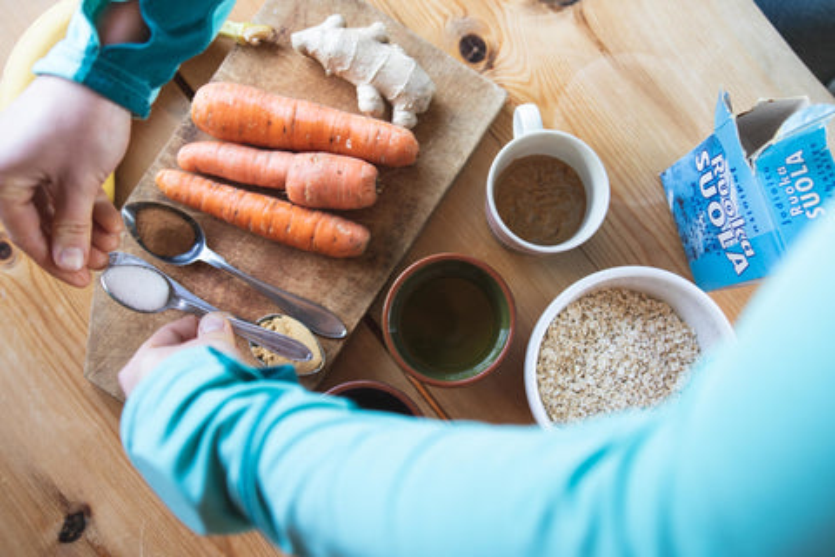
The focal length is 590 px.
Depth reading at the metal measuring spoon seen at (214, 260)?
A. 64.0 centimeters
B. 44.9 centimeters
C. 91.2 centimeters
B
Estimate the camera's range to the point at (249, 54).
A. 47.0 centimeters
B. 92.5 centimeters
A
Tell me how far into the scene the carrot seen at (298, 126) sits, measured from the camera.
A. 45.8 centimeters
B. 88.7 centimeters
A
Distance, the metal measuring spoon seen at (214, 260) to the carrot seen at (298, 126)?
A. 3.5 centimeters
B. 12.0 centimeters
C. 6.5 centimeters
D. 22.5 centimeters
B
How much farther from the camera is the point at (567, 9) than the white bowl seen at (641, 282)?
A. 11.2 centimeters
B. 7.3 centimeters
B
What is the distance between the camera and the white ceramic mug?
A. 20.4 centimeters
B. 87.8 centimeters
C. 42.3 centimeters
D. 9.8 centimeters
C
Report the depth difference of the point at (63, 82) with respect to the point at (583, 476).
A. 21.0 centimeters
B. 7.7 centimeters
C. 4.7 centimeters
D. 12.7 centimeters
D
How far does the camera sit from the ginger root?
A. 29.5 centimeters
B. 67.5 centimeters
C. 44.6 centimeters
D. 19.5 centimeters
C
